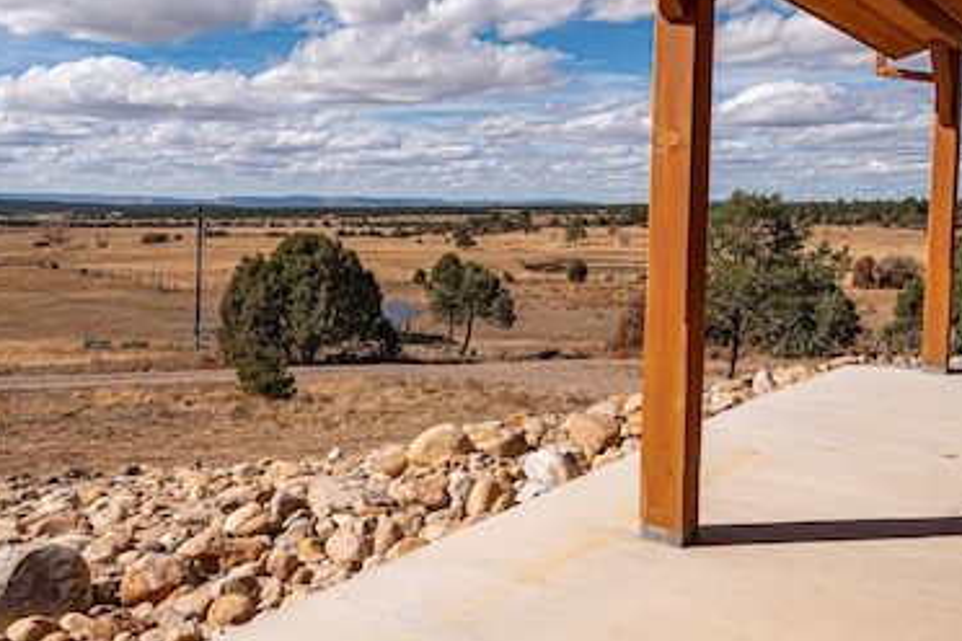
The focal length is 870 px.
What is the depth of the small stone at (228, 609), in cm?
418.2
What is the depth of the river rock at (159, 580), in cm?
466.0
